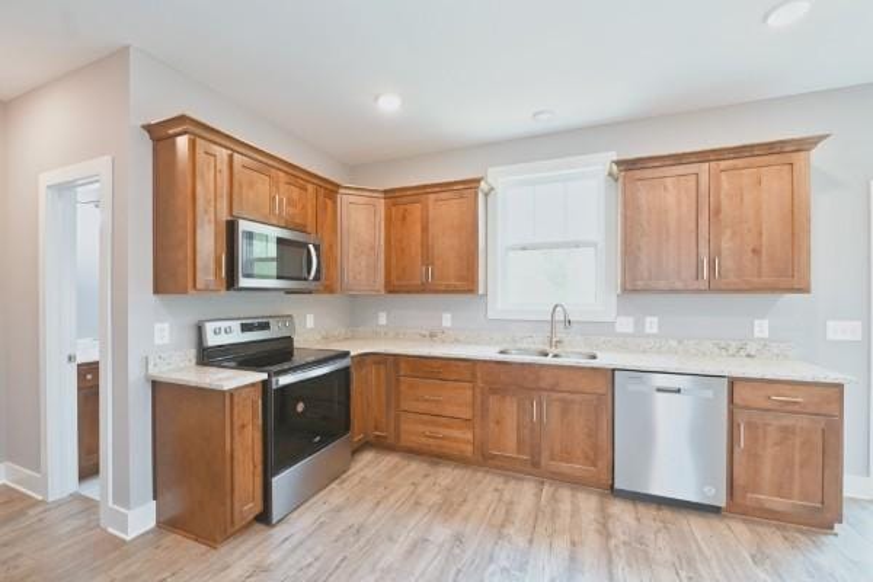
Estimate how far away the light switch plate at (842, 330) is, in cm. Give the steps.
Edges: (826, 330), (862, 331)
Actual size ~ 25.0 cm
Apparent size = sqrt((862 - 826)**2 + (331 - 330)**2) = 36 px
Focal length ~ 390 px
Depth = focal length * actual size / apparent size = 390 * 25.0 / 36 = 270.8 cm
